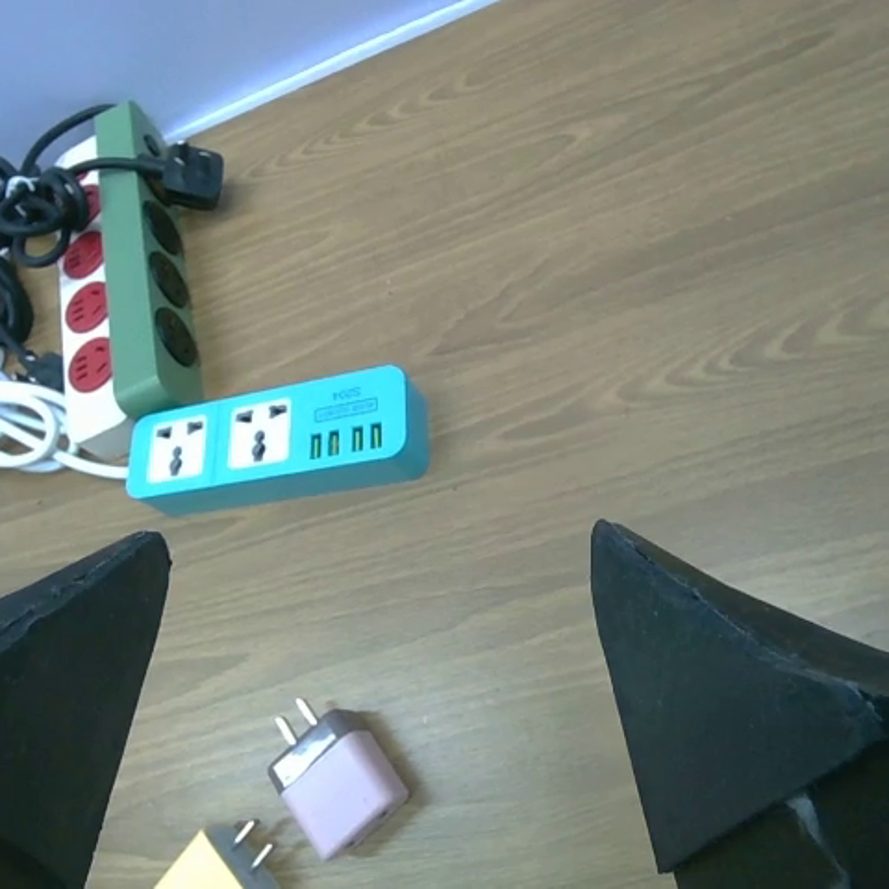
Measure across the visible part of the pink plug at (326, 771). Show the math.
Actual size ≈ 4.4 cm
Edge pixels: (284, 800), (375, 739)
Size in the image = √((375 − 284)² + (800 − 739)²) = 110 px
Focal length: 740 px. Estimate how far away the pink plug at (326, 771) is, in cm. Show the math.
Depth = focal length × actual size / size in the image = 740 × 4.4 / 110 = 29.6 cm
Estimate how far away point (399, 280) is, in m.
0.413
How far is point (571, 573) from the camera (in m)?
0.318
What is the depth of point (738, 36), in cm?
39.6
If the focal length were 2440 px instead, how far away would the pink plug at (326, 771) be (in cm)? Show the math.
Depth = focal length × actual size / size in the image = 2440 × 4.4 / 110 = 97.6 cm
